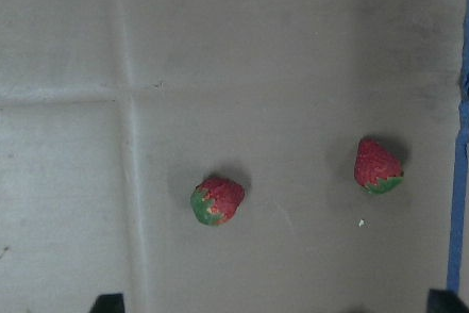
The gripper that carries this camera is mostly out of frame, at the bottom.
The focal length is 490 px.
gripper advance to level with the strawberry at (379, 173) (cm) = 16.6
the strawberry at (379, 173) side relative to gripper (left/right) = right
